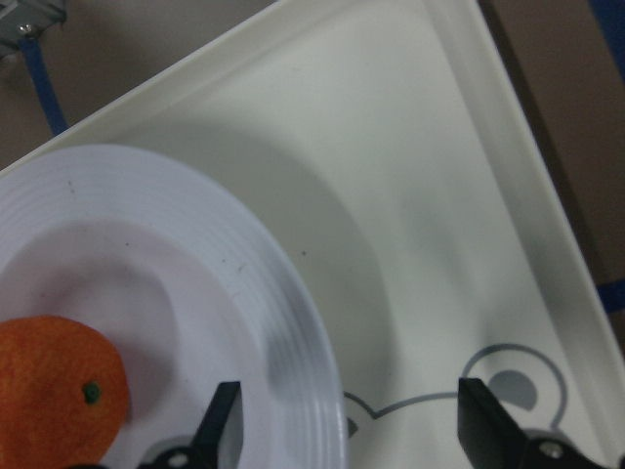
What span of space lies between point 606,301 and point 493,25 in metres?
0.106

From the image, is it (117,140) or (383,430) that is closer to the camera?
(383,430)

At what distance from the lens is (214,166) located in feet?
0.668

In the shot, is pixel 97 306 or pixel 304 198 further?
pixel 97 306

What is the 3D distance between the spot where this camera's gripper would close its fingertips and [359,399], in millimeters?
25

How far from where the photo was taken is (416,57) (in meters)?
0.173

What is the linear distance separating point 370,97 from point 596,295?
0.108 metres

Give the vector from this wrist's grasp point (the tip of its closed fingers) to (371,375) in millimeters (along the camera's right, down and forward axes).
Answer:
(10, -2, 21)

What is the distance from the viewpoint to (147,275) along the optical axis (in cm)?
21.4

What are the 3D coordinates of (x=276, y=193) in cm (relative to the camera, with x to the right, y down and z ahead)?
(-1.8, -1.6, 19.4)

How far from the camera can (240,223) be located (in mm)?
178

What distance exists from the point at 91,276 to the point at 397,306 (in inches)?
5.80

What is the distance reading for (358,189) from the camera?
0.182m

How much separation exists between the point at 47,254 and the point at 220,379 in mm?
101

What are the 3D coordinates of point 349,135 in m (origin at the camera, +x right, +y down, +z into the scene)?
(0.012, -0.039, 0.183)

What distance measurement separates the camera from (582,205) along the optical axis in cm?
15.7

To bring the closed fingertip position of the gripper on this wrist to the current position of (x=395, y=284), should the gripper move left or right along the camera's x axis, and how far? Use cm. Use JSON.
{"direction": "right", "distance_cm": 1.9}

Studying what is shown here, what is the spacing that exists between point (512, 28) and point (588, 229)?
0.077 meters

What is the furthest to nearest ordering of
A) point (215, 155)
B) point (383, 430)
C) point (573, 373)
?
point (215, 155)
point (383, 430)
point (573, 373)

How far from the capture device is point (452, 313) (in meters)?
0.170

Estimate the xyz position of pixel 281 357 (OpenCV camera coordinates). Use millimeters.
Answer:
(-14, 49, 175)

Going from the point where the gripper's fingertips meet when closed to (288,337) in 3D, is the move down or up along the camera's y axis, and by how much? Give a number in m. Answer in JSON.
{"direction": "up", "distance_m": 0.019}

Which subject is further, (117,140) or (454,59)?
(117,140)

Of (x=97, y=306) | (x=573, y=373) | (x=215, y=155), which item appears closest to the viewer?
(x=573, y=373)

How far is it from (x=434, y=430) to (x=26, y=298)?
0.651ft

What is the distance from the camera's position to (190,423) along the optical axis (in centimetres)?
20.8

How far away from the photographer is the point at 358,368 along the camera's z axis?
182mm
